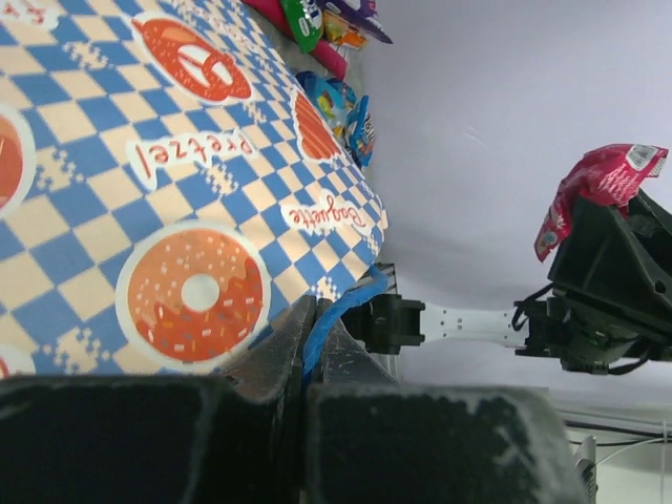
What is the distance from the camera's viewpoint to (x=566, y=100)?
0.720 meters

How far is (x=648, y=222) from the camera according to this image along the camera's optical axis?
0.895 ft

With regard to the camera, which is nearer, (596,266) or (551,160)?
(596,266)

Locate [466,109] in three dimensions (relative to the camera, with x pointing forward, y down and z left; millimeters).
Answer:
(806, -286, -260)

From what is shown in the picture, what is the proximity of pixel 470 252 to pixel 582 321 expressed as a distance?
1.660 feet

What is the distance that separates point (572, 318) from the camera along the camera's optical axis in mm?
359

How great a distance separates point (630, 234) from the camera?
0.824 ft

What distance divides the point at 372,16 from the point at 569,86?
38.4 centimetres

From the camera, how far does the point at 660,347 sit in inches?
13.26

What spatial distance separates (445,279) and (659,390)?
0.428 m

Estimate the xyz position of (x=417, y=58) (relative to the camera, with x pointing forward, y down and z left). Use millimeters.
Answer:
(838, -403, -169)

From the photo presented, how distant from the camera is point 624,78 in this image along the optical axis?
0.676m

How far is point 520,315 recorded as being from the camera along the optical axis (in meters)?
0.622

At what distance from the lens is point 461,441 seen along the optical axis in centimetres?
3.1

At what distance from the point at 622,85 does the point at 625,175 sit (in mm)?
599

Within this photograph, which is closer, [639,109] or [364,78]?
[639,109]

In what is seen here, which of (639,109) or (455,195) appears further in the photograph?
(455,195)
